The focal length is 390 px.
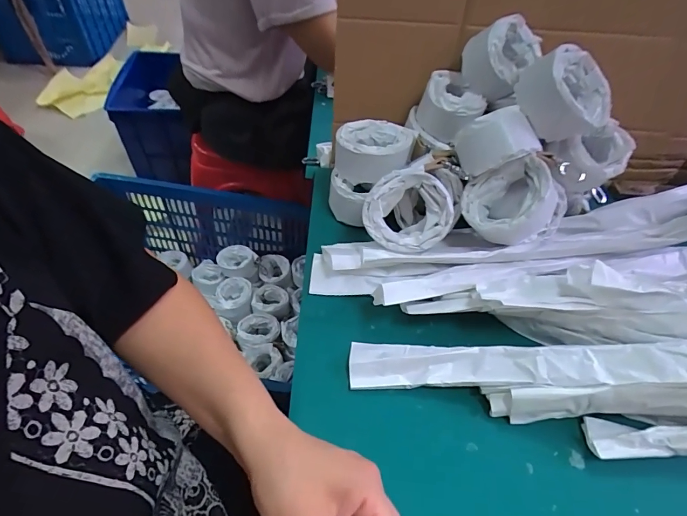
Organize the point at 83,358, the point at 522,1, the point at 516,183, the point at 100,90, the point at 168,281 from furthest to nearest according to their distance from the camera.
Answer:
the point at 100,90, the point at 522,1, the point at 516,183, the point at 168,281, the point at 83,358

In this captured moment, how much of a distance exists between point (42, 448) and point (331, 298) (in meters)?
0.303

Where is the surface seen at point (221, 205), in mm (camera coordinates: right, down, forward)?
(-331, -143, 1051)

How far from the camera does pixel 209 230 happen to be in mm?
1132

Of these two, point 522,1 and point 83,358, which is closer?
point 83,358

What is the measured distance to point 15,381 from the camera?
0.177 metres

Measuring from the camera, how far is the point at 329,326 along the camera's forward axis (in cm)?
44.1

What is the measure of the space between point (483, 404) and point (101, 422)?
33.5 cm

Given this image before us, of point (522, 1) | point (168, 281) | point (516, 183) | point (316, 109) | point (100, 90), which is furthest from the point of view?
point (100, 90)

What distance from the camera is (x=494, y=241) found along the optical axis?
46.2cm

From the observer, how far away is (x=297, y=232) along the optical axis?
3.420 ft

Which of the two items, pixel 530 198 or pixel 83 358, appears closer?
pixel 83 358

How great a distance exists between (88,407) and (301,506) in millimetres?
129

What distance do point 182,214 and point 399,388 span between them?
2.985ft

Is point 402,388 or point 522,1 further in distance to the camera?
point 522,1

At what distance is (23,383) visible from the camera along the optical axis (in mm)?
179

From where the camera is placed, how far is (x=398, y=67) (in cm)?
67.3

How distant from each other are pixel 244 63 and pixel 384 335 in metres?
0.673

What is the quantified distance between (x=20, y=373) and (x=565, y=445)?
1.422 ft

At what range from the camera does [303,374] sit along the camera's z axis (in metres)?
0.412

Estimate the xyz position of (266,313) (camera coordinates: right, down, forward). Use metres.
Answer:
(-0.206, 0.147, 1.032)

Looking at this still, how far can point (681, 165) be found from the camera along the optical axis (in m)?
0.640

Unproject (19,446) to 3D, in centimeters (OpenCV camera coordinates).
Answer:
(-14.7, 8.6, 17.6)
